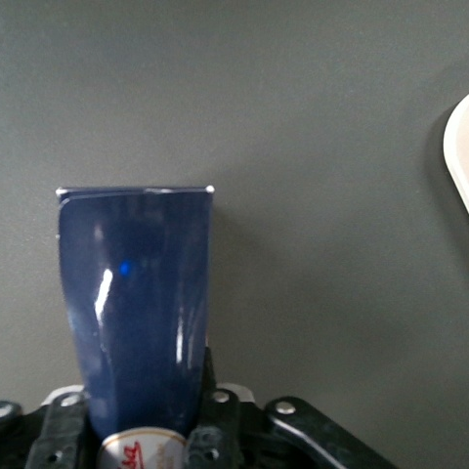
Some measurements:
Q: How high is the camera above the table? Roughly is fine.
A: 22 centimeters
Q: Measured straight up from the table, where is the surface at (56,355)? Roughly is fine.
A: 0 centimeters
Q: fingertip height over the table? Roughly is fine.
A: 6 centimeters
